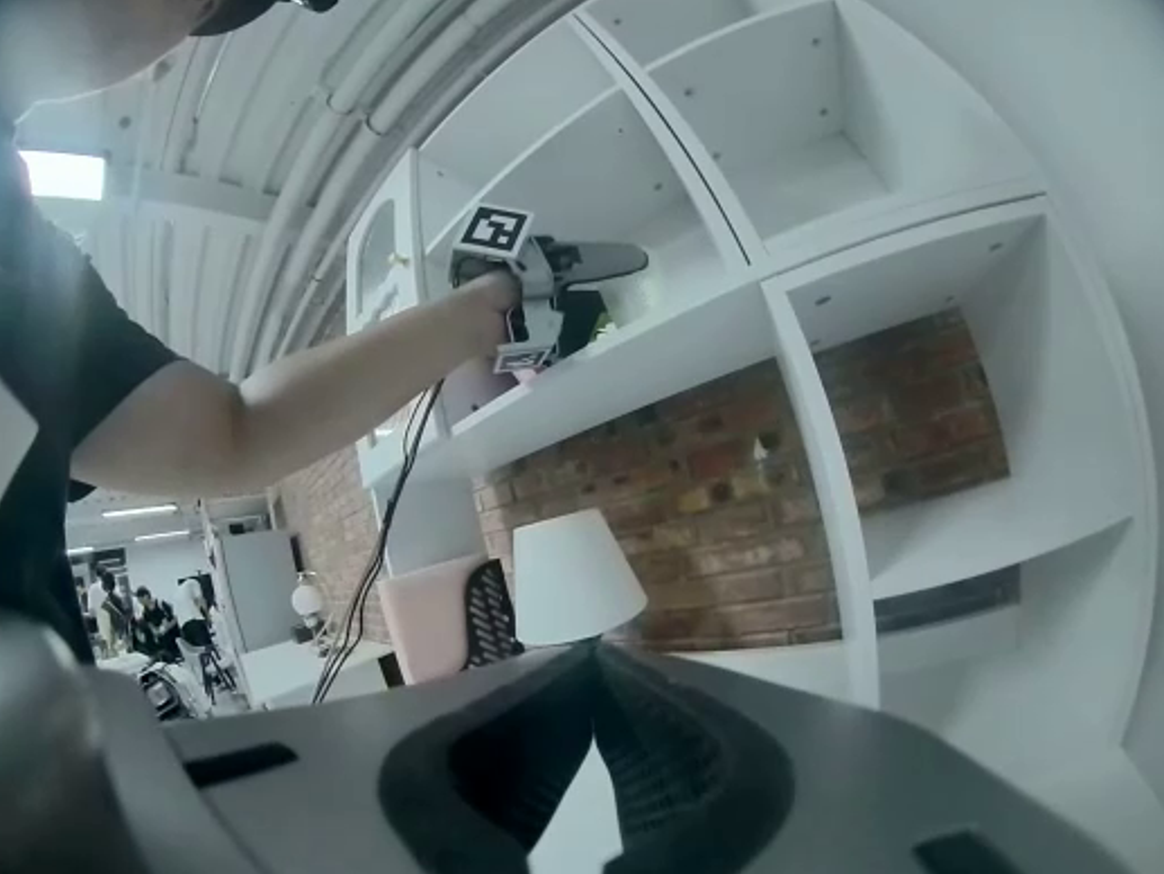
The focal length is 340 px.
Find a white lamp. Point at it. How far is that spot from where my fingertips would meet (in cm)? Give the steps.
Where the fingertips would meet: pixel (575, 644), depth ~ 10.7 cm
White lamp: pixel (579, 589), depth ~ 44.9 cm
Forward = object depth - fingertip depth = 44.9 - 10.7 = 34.2 cm
Right of the fingertips ~ -1.6 cm
Down from the fingertips ~ 8.9 cm
Distance = sqrt(forward**2 + right**2 + down**2) = sqrt(34.2**2 + (-1.6)**2 + 8.9**2) = 35.4 cm
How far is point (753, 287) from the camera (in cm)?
24.2
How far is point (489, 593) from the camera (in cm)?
65.3
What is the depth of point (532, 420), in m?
0.462
